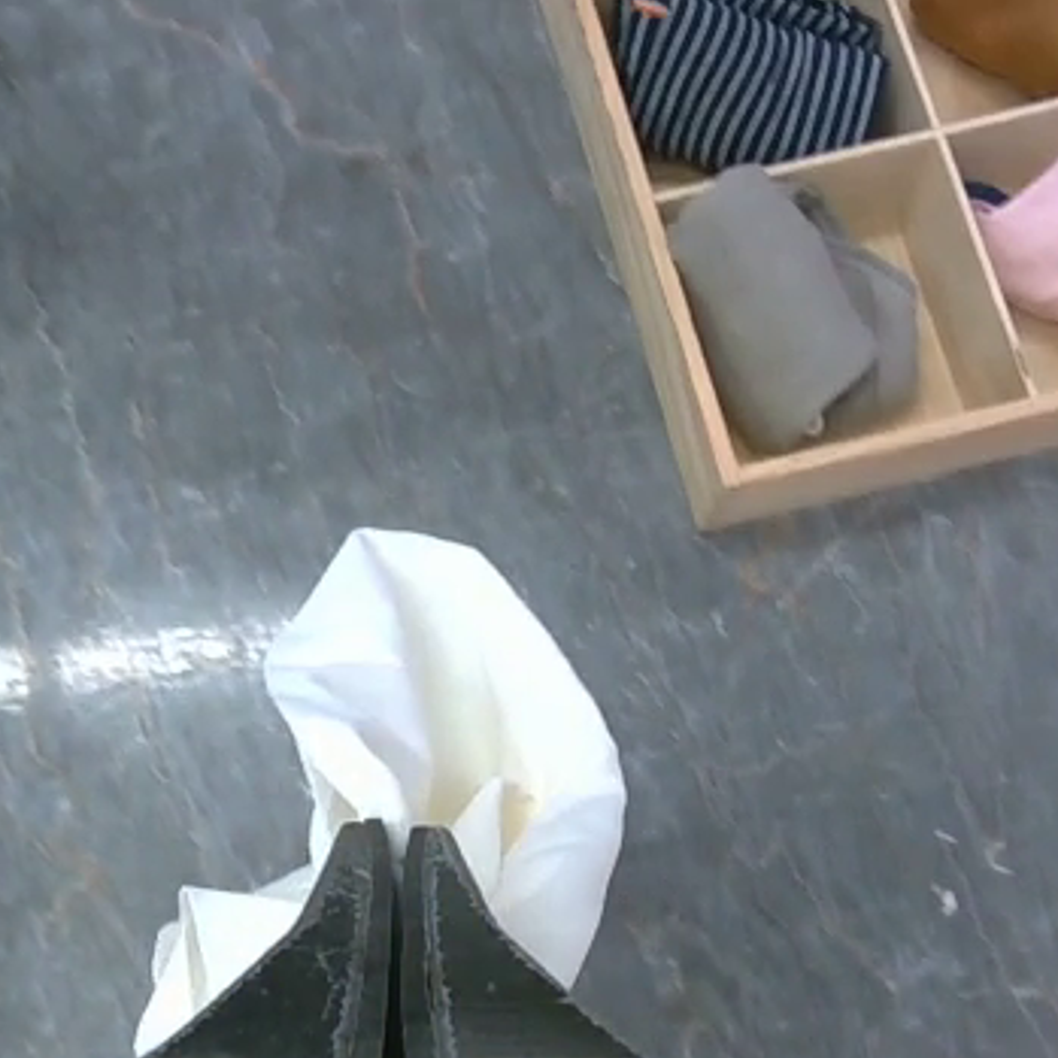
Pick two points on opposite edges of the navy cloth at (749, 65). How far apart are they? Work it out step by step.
Physical size ≈ 9.9 cm
Endpoints: (623, 87), (880, 44)
Size in the image = √((880 - 623)² + (87 - 44)²) = 261 px
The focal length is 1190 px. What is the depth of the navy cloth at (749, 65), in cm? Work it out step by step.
Depth = focal length × physical size / size in the image = 1190 × 9.9 / 261 = 45.1 cm
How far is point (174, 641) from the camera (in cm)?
45.4
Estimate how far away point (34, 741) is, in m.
0.45
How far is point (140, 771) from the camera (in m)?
0.45
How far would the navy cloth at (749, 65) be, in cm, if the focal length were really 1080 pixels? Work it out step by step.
Depth = focal length × physical size / size in the image = 1080 × 9.9 / 261 = 41.0 cm
